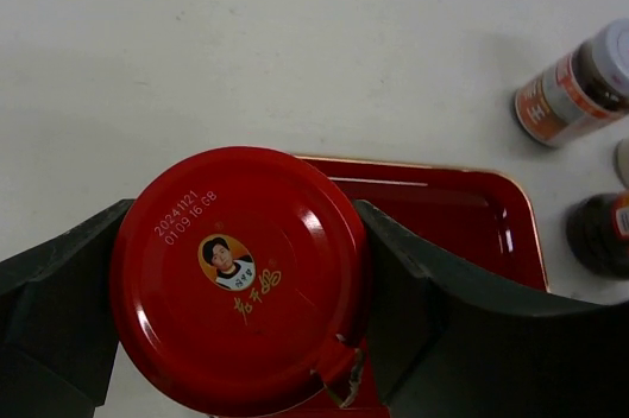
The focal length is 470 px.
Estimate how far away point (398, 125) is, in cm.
36.7
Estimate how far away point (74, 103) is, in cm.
32.5
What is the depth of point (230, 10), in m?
0.378
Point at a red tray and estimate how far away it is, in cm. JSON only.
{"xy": [476, 213], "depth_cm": 34.9}
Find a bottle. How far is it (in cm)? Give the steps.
Pixel: (605, 229)
Edges: (606, 194), (606, 276)
Span in pixels = 276 - 194 = 82 px
Actual span: about 6.0 cm
Depth = focal length * actual span / span in pixels = 470 * 6.0 / 82 = 34.4 cm
